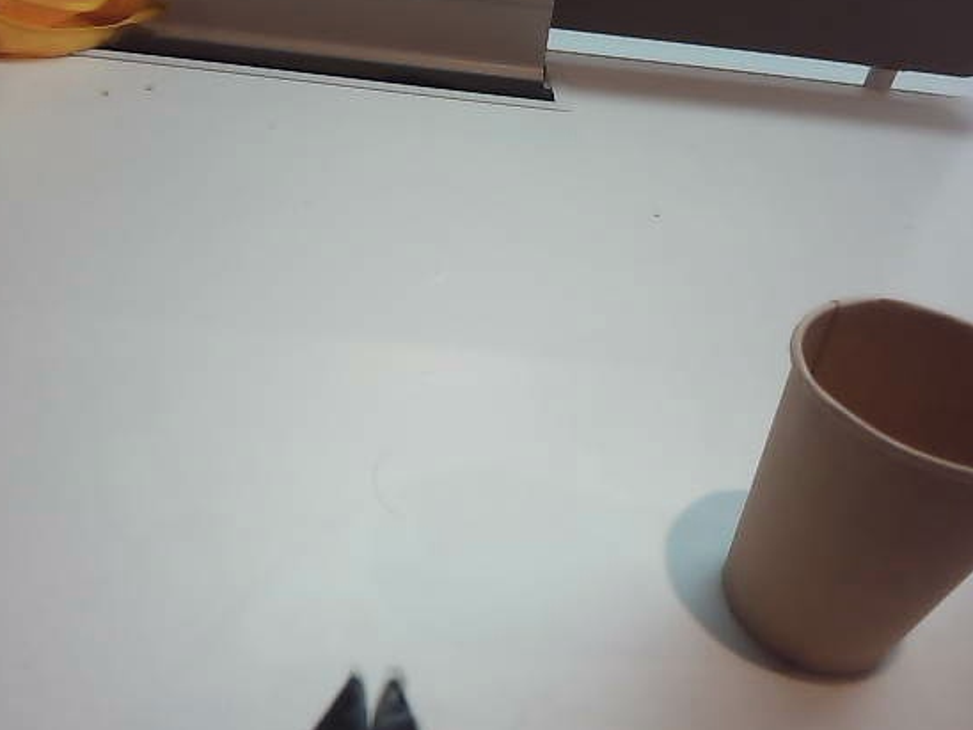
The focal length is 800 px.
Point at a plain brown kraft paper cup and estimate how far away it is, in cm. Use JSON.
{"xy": [872, 489], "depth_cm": 19.3}
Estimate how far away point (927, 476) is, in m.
0.18
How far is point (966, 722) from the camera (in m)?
0.23
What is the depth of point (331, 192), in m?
0.46
